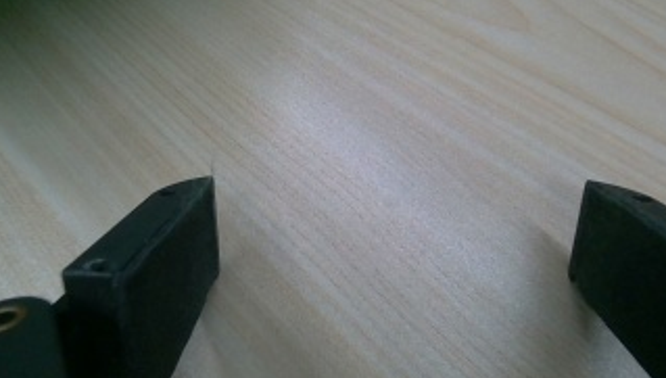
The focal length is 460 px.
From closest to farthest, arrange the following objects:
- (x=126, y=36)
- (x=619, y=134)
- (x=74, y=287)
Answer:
(x=74, y=287) < (x=619, y=134) < (x=126, y=36)

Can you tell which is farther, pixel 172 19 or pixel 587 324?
pixel 172 19

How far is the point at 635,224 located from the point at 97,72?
0.14 metres

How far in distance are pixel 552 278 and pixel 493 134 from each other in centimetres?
3.9

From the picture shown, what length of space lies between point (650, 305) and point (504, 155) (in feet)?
0.18

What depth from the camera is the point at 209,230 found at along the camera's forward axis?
0.09 meters

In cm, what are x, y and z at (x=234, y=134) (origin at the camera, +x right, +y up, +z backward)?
(-2.6, 1.4, -12.1)

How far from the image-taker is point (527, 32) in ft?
0.44

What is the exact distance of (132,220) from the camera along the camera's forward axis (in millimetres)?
72

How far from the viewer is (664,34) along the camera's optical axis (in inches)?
5.19

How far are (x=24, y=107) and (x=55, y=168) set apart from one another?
0.079 feet

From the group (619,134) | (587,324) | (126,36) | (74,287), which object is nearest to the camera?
(74,287)

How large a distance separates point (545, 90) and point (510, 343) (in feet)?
0.23

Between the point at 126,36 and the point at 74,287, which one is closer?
the point at 74,287

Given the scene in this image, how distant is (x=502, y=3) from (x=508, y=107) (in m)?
0.04

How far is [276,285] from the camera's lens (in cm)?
10.3

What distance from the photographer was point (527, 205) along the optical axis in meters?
0.11

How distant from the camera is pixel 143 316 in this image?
0.209 ft

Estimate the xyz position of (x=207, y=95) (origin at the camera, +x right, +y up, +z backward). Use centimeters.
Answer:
(-3.5, 2.6, -12.7)

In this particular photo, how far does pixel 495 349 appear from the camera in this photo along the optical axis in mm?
95

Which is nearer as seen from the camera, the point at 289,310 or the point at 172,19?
the point at 289,310

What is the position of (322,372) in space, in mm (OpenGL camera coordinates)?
(-2, -38, -95)

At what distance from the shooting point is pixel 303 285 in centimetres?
10.3
